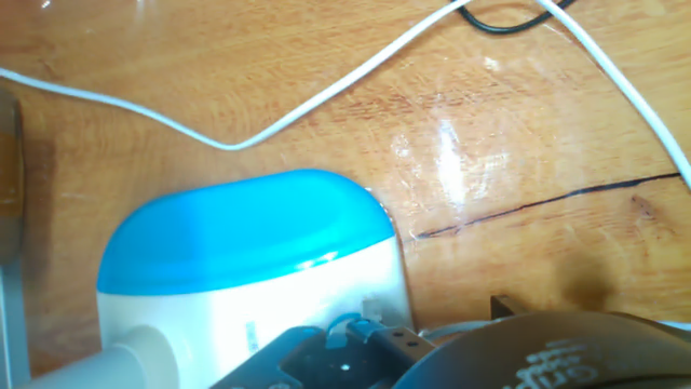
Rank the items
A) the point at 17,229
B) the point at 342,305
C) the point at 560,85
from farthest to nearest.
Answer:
the point at 17,229, the point at 560,85, the point at 342,305

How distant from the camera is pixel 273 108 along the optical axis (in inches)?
10.71

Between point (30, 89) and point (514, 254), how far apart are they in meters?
0.292

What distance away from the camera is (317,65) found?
271 millimetres

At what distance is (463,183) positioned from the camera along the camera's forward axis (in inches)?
10.13

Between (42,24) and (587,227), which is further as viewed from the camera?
(42,24)

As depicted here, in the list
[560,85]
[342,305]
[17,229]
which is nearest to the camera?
[342,305]

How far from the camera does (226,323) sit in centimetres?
23.1

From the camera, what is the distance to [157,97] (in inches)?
11.05

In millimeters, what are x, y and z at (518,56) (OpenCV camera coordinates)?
(88, -74, 258)

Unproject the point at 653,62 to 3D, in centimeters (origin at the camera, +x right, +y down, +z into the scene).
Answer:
(15.4, -6.9, 25.0)

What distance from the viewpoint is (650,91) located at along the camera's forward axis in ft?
0.818

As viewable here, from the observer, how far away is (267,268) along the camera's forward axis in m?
0.234

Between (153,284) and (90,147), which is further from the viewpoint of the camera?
(90,147)

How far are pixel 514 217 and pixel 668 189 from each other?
0.076 m

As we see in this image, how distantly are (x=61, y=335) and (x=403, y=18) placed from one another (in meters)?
0.262

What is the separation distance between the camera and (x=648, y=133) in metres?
0.248

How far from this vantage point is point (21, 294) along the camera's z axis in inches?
11.18

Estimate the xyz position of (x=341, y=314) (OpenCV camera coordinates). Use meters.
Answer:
(-0.005, 0.055, 0.228)

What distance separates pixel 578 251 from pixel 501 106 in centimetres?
8.4

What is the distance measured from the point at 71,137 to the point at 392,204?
19.0 cm

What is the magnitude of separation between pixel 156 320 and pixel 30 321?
10.1cm
